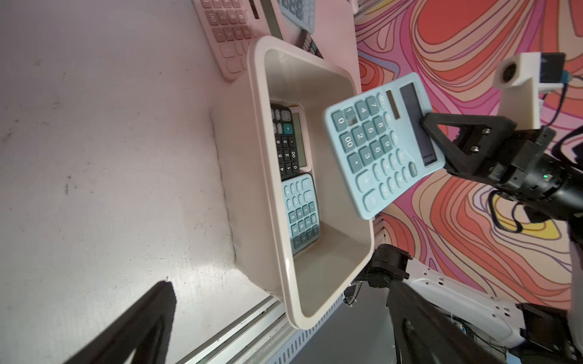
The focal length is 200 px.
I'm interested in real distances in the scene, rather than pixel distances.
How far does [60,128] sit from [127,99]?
65 mm

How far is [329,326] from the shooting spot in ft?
1.596

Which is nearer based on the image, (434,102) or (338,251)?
(338,251)

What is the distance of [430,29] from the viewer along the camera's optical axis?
2.048 feet

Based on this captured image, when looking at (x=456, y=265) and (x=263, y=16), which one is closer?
(x=263, y=16)

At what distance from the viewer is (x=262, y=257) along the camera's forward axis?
9.47 inches

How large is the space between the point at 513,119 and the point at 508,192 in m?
0.084

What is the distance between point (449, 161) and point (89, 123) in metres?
0.419

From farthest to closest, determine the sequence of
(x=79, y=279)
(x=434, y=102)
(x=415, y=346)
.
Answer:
(x=434, y=102) → (x=79, y=279) → (x=415, y=346)

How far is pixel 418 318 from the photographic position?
0.231 feet

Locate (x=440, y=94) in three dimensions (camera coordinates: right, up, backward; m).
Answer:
(0.451, 0.243, -0.624)

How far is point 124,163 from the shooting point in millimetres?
226

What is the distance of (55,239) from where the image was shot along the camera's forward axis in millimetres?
186

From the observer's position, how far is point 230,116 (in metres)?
0.247

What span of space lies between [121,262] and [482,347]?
0.290 meters

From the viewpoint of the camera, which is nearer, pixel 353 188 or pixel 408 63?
pixel 353 188

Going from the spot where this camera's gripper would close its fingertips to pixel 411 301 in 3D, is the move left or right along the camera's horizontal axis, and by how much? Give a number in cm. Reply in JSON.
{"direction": "right", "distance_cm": 4.4}

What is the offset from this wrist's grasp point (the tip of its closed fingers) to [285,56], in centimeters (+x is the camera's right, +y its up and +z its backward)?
(-0.8, 17.5, -12.5)

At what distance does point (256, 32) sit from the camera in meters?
0.344

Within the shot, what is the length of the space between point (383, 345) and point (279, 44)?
898mm

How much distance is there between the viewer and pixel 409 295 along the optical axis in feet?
0.259

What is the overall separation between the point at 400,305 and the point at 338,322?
0.528 meters

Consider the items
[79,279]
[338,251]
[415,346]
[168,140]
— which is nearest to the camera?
[415,346]

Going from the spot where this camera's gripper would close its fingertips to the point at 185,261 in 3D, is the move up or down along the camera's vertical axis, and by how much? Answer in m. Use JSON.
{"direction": "down", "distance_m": 0.050}

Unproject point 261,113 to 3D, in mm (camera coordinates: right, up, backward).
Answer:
(-29, 57, -189)

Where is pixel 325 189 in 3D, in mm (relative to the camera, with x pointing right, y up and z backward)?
(64, -20, -397)

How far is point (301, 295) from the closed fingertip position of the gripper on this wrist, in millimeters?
180
